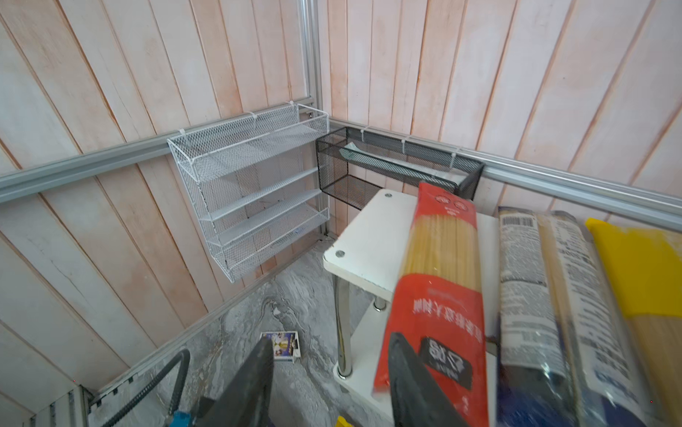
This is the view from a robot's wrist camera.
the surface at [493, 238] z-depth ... 13.5 inches
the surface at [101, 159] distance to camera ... 15.7 inches
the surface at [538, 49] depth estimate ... 15.3 inches
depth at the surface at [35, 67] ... 13.1 inches
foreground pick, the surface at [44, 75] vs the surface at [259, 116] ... the surface at [44, 75]
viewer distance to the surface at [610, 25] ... 13.4 inches
